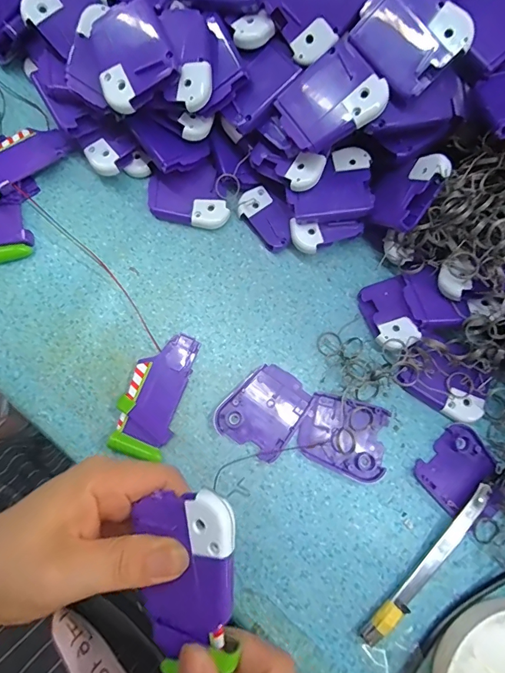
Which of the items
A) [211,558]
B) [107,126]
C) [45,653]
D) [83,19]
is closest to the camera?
[211,558]

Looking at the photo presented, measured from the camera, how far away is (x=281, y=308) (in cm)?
31.7

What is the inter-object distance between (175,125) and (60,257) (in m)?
0.13

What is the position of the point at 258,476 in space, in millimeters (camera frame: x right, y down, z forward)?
(5, 98, 293)

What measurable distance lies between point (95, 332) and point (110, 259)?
0.191ft

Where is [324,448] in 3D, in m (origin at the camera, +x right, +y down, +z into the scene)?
(0.051, 0.080, 0.295)

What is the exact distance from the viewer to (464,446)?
294mm

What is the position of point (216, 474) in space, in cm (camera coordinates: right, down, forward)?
(-2.5, 9.6, 29.1)

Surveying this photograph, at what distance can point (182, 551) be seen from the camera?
0.20 metres

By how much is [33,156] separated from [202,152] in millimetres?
133

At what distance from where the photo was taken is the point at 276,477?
293 millimetres

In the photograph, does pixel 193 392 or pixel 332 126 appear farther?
pixel 193 392

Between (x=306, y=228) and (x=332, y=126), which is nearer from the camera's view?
(x=332, y=126)

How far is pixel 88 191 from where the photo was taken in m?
0.33

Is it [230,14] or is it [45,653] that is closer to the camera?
[45,653]

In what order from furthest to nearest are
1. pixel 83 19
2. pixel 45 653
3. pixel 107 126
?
pixel 107 126 > pixel 83 19 > pixel 45 653

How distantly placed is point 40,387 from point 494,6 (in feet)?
1.26

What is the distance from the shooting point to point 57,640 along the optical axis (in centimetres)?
24.5

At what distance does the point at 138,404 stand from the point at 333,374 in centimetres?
14.2

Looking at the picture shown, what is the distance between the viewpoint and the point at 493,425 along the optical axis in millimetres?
299

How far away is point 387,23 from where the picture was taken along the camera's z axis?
9.84 inches

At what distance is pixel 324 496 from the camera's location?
292 millimetres
